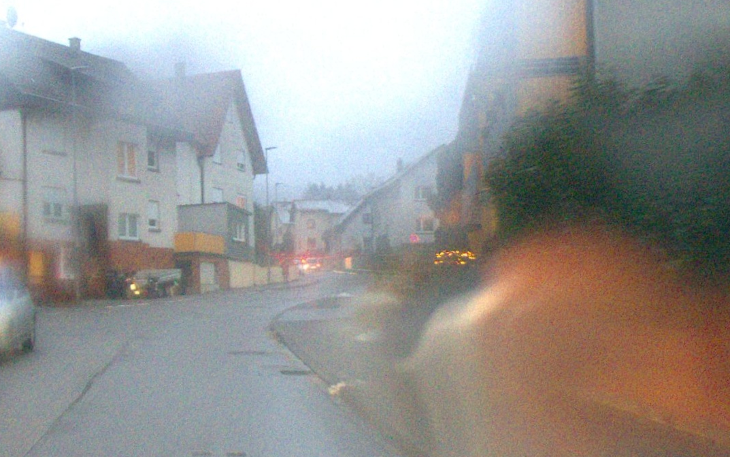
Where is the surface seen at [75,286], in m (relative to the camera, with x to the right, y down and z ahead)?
(-10.24, 1.94, 38.19)

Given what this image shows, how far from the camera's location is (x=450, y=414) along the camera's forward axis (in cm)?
1054

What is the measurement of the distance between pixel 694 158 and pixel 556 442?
96.2 inches

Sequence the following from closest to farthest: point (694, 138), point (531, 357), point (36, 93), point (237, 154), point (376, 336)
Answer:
point (694, 138) → point (531, 357) → point (376, 336) → point (36, 93) → point (237, 154)

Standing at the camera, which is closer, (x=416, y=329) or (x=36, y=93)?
(x=416, y=329)

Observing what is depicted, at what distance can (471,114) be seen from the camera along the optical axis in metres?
35.7

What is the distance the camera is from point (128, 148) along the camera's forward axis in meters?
49.9

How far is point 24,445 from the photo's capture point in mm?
9395

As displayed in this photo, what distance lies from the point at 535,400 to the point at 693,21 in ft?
40.1

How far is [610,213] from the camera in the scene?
10.7 metres

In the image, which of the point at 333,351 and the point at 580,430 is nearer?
the point at 580,430

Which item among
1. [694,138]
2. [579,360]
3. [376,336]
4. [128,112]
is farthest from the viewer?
[128,112]

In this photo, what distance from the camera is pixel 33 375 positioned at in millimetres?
15034

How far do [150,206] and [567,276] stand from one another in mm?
40630

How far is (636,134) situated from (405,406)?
11.2ft

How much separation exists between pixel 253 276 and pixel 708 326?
53.9 metres

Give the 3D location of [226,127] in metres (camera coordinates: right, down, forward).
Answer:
(-8.91, -6.15, 70.38)

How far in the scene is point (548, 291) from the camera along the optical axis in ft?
45.3

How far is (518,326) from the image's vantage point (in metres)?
13.8

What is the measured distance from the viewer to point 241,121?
72.3m

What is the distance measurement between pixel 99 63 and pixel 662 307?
159 feet

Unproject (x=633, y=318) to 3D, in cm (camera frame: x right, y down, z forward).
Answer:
(274, 88, 1145)

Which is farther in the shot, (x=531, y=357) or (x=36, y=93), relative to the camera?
(x=36, y=93)
